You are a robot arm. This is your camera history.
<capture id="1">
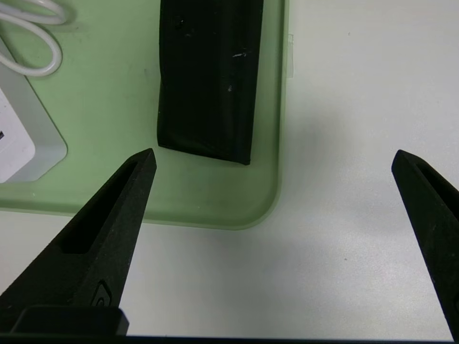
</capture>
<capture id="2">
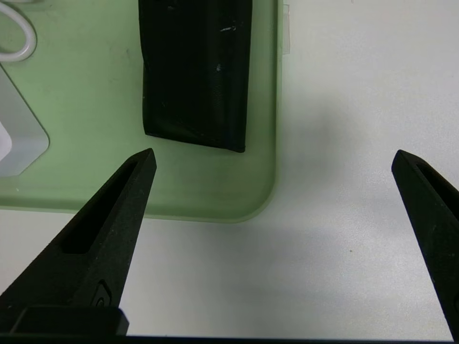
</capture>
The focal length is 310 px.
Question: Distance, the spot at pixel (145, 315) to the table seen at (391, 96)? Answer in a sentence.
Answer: Measured in 3D, the distance from the spot at pixel (145, 315) to the table seen at (391, 96) is 23.8cm.

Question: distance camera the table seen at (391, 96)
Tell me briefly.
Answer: The table seen at (391, 96) is at a depth of 18.5cm.

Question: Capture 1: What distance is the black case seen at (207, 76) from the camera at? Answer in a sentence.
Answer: In camera coordinates, the black case seen at (207, 76) has a depth of 19.3cm.

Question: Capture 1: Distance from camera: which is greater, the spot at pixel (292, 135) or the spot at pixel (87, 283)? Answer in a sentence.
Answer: As for the spot at pixel (292, 135) and the spot at pixel (87, 283), the farther away is the spot at pixel (292, 135).

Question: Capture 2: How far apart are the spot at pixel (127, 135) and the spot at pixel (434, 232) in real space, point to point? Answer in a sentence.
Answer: The spot at pixel (127, 135) and the spot at pixel (434, 232) are 20.1cm apart.

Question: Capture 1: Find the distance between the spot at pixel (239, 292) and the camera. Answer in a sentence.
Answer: From the look of it, the spot at pixel (239, 292) is 23.7cm from the camera.

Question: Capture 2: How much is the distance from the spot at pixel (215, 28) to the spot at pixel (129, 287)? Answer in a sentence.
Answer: The vector from the spot at pixel (215, 28) to the spot at pixel (129, 287) has a length of 19.8cm.

